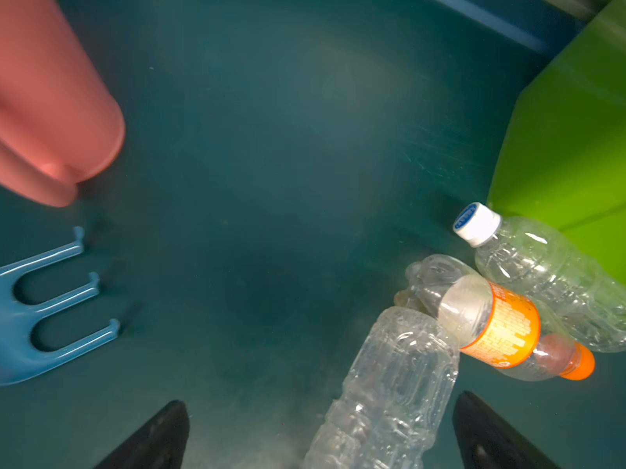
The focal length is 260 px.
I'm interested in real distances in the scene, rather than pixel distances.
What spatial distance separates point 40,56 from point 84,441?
0.672ft

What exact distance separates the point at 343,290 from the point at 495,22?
0.41 metres

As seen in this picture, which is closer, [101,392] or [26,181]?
[26,181]

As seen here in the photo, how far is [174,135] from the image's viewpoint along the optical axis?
0.765 feet

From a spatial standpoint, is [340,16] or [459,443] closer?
[459,443]

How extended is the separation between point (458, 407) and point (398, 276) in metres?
0.15

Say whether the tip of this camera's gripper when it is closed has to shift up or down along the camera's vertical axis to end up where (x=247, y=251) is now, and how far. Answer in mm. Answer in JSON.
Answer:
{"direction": "up", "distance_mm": 45}

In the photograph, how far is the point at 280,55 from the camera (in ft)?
0.94

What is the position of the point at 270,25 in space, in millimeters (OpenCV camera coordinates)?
(-45, -204, 297)

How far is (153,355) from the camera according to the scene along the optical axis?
0.18 m

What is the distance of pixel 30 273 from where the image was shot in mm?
178

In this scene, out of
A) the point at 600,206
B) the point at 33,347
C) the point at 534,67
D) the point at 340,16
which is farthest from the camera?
the point at 534,67

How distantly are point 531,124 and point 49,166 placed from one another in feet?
1.40

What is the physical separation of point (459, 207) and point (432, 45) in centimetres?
20.6

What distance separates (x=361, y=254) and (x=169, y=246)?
6.17 inches

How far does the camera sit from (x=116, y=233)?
19.8cm

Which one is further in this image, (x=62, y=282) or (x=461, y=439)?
(x=62, y=282)

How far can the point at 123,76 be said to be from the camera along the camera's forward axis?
0.792ft

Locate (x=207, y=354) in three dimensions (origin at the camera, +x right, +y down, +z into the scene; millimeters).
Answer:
(-76, 81, 184)

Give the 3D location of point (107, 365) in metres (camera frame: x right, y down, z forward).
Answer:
(-0.137, 0.082, 0.170)

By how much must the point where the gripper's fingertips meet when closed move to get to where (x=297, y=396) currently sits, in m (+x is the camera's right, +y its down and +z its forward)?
(-0.012, 0.054, 0.097)

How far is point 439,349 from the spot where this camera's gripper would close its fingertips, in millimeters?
107

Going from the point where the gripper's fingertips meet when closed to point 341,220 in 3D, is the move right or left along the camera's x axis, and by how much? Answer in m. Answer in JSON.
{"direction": "right", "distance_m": 0.026}

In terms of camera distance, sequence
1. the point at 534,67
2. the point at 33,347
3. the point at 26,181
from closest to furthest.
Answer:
the point at 26,181
the point at 33,347
the point at 534,67

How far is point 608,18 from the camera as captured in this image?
0.27 m

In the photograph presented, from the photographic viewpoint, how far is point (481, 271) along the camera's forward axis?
240 mm

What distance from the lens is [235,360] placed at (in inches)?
7.32
